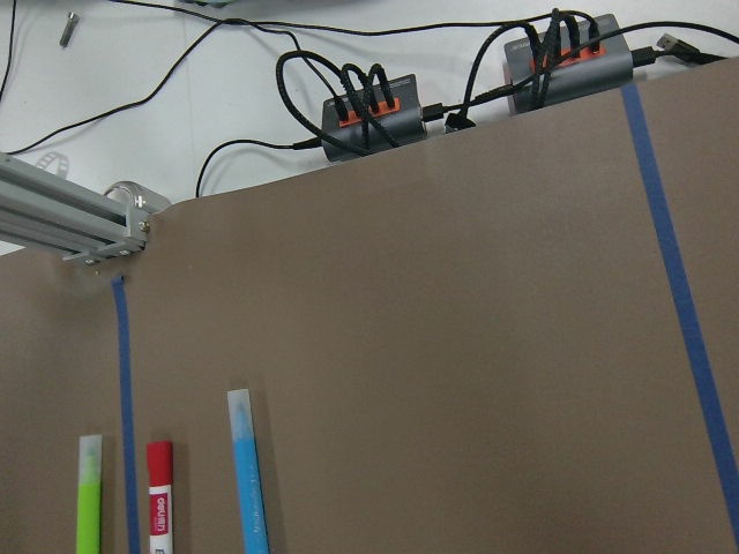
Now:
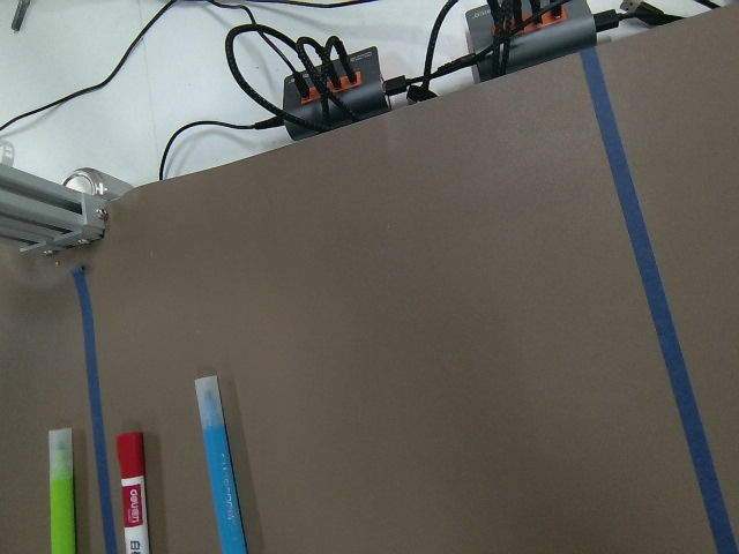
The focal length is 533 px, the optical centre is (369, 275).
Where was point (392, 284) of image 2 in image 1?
[426, 306]
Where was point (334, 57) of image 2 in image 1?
[375, 83]
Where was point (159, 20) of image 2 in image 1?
[204, 41]
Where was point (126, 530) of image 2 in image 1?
[151, 538]
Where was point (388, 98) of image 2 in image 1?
[424, 124]
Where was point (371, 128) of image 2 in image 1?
[411, 153]
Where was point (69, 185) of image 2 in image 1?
[110, 196]
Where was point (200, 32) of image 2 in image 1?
[243, 54]
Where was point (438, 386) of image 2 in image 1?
[469, 409]
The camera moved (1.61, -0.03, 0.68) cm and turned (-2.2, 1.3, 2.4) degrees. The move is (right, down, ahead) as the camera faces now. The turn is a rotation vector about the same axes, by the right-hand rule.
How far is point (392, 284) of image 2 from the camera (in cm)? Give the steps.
Match in image 1: (426, 306)
Lens distortion: small
With the camera's turn undone = (426, 306) rotated by (2.2, -1.3, -2.4) degrees = (415, 283)
Parallax in x = 415 - 392 = 23 px
Pixels from centre = 415 - 369 = 46 px
Depth = (focal length * move right - pixels from centre * move ahead) / parallax = (533 * 1.61 - 46 * 0.68) / 23 = (858.13 - 31.28) / 23 = 826.85 / 23 = 36.0 cm
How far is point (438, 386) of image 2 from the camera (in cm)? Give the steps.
Match in image 1: (469, 409)
Lens distortion: small
With the camera's turn undone = (469, 409) rotated by (2.2, -1.3, -2.4) degrees = (461, 383)
Parallax in x = 461 - 438 = 23 px
Pixels from centre = 461 - 369 = 92 px
Depth = (focal length * move right - pixels from centre * move ahead) / parallax = (533 * 1.61 - 92 * 0.68) / 23 = (858.13 - 62.56) / 23 = 795.57 / 23 = 34.6 cm
